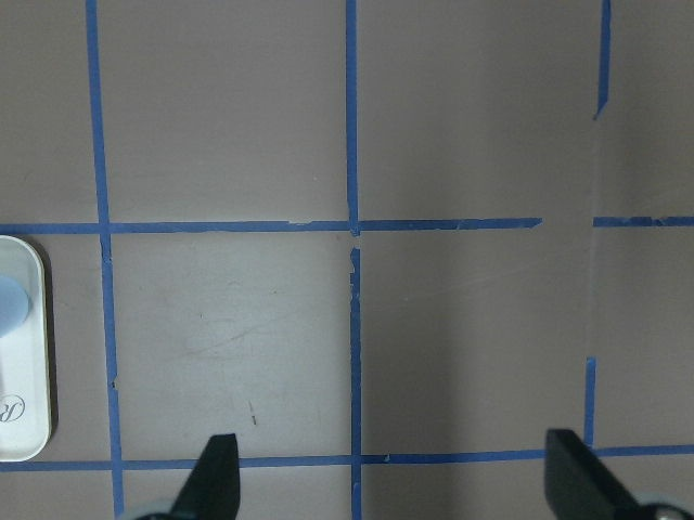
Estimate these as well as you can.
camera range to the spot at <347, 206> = 0.491 meters
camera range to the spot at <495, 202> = 0.496 meters
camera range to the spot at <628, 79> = 0.488 meters
